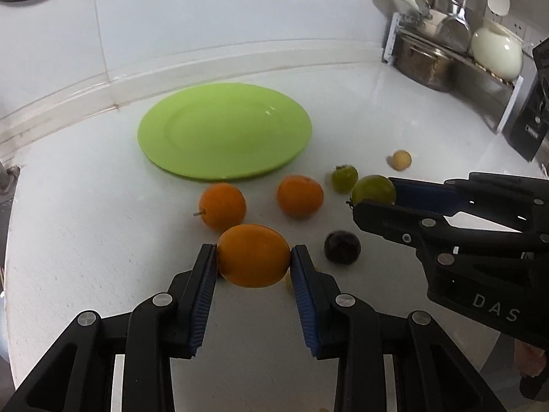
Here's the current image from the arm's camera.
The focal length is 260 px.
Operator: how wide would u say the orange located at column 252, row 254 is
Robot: About 3.2 centimeters
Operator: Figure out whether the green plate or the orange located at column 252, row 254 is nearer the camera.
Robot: The orange
